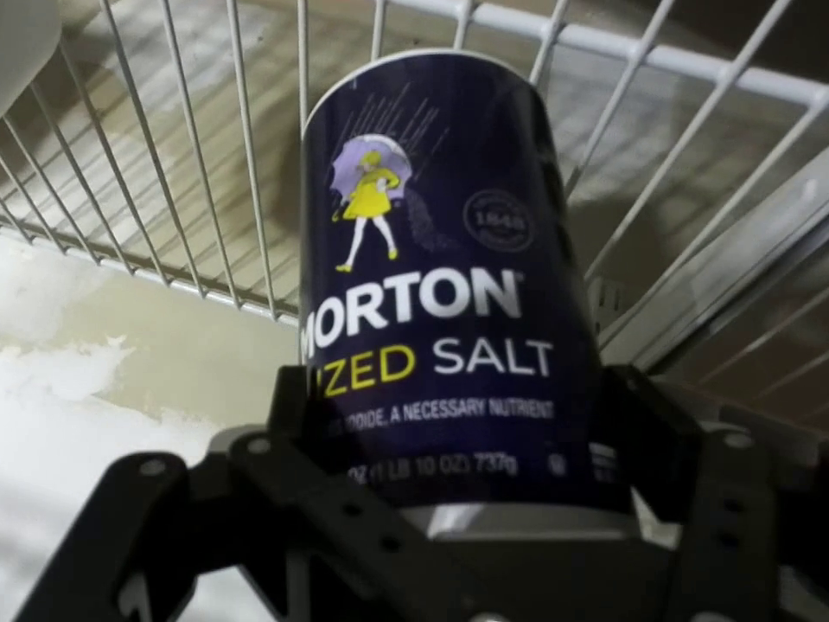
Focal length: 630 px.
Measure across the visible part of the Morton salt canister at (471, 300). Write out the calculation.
Physical size ≈ 6.9 cm
Opposite edges: (300, 338), (577, 278)
Size in the image = √((577 - 300)² + (338 - 278)²) = 283 px
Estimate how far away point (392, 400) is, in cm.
13.1
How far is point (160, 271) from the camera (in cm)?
40.4
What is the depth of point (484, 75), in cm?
17.0
